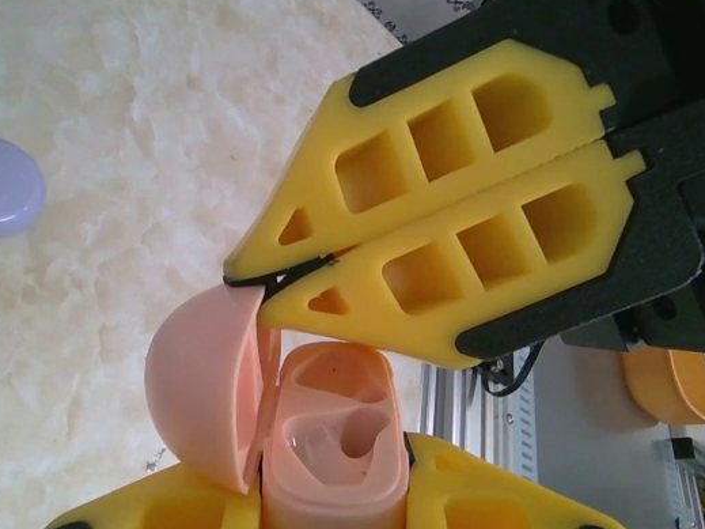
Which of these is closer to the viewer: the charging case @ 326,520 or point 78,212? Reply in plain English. The charging case @ 326,520 is closer to the camera.
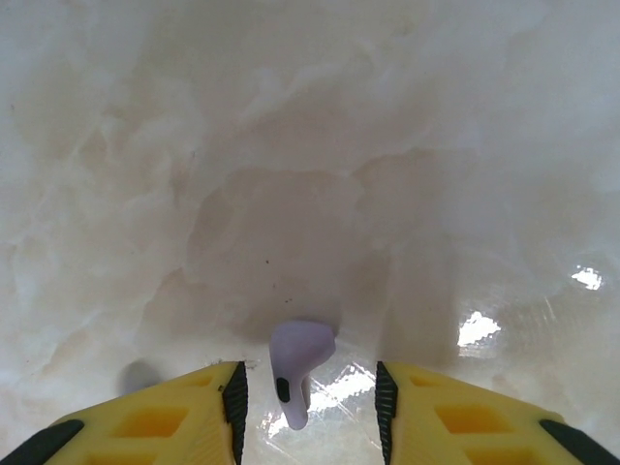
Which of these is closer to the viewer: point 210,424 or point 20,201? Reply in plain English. Point 210,424 is closer to the camera.
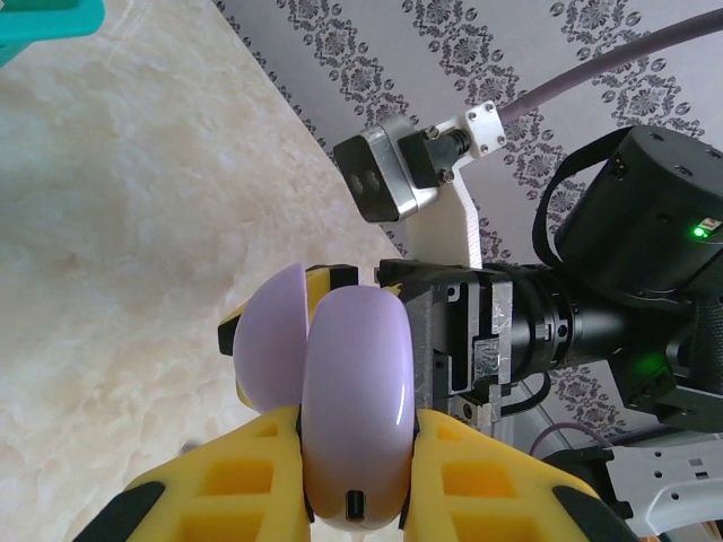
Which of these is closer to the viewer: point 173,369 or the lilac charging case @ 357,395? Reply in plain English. The lilac charging case @ 357,395 is closer to the camera.
